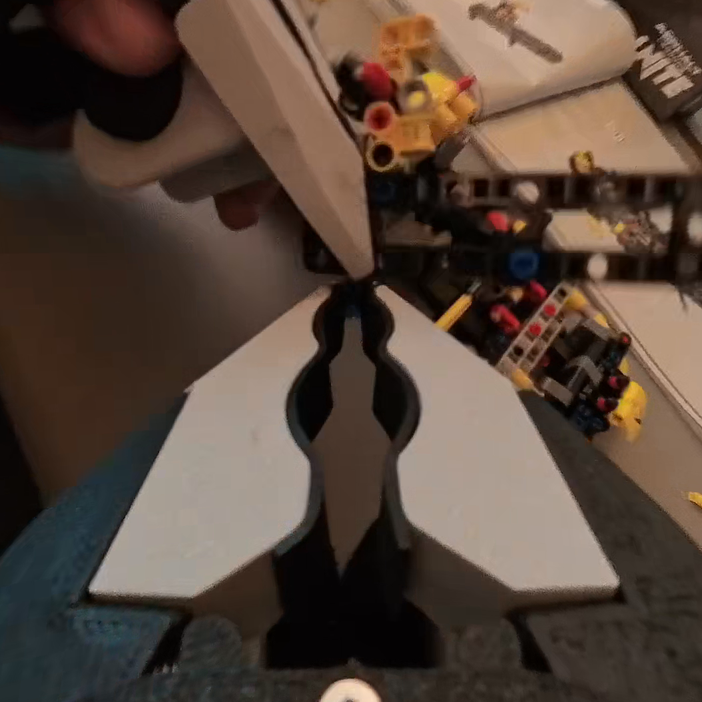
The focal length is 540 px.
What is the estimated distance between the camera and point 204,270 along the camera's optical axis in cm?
21.0

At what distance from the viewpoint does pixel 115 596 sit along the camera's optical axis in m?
0.064

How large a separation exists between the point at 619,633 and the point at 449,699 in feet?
0.074

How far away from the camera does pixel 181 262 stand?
0.207 m

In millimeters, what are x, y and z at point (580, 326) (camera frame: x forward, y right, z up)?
(250, 108, 11)

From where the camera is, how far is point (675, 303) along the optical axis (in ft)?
1.076

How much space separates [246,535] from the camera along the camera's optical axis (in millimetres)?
71

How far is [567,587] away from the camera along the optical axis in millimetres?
64

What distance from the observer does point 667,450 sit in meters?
0.276

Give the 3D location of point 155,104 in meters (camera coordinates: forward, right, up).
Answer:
(0.119, -0.043, 0.055)

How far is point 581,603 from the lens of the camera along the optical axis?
0.207ft

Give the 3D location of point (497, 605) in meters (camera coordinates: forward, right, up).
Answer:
(0.064, 0.018, -0.030)

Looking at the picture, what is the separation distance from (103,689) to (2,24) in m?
0.120

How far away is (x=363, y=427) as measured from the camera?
211 mm
